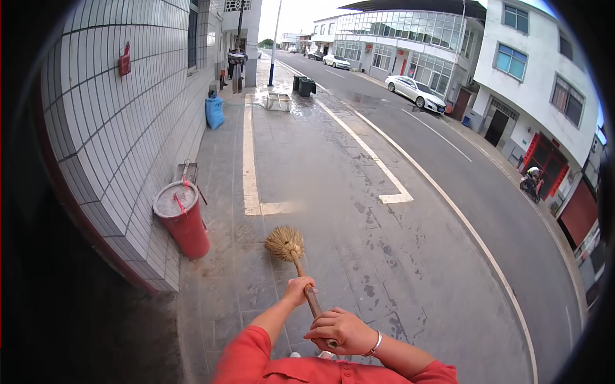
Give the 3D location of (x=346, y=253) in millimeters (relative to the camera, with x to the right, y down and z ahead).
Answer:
(332, 530, 1800)

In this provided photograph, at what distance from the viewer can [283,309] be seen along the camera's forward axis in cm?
48.3

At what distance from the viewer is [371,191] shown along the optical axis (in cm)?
256.9

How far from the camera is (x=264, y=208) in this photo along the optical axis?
6.640ft

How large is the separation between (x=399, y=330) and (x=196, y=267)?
1.805 metres

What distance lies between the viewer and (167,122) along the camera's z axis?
4.329 ft

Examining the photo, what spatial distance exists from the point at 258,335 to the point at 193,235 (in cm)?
114.2

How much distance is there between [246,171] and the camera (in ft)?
7.977

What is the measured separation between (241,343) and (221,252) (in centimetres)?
138.8

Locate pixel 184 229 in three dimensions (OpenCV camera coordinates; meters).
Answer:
(-0.872, 0.223, 1.142)

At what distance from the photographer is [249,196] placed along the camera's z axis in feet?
6.904

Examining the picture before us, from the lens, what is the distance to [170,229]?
43.71 inches

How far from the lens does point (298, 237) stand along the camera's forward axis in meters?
1.538

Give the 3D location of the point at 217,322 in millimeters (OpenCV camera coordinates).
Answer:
(-694, 932, 1132)

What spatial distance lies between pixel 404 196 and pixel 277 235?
2034mm

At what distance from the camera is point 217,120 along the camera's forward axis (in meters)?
3.162
